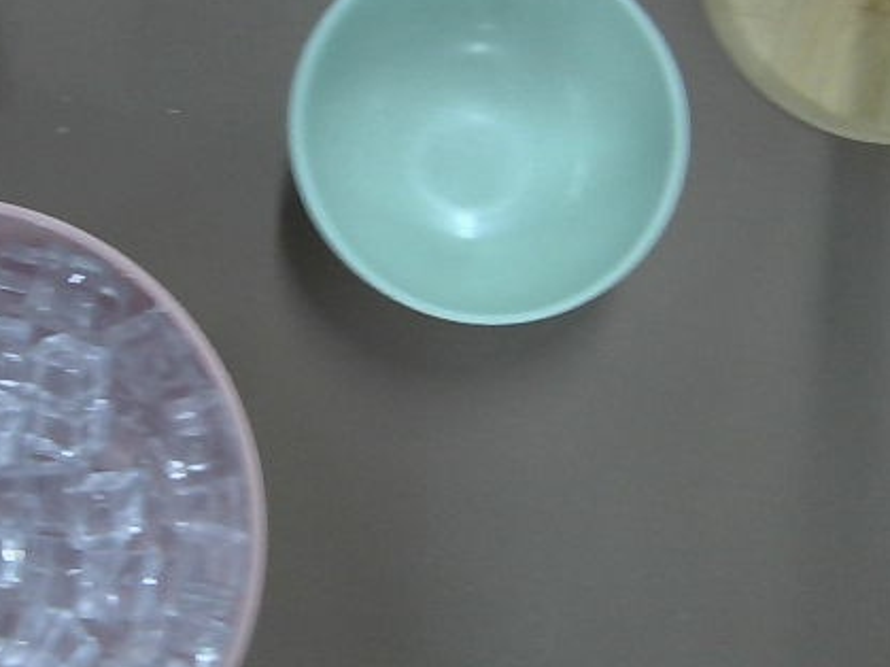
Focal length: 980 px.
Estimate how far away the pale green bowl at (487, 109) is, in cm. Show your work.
Actual size ≈ 13.5 cm
Edges: (289, 130), (687, 130)
Size in pixels = 687 − 289 = 398 px
Distance from the camera = focal length × actual size / size in pixels = 980 × 13.5 / 398 = 33.2 cm
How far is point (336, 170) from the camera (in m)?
0.34
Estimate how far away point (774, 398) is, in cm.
35.5
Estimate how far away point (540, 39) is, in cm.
34.6
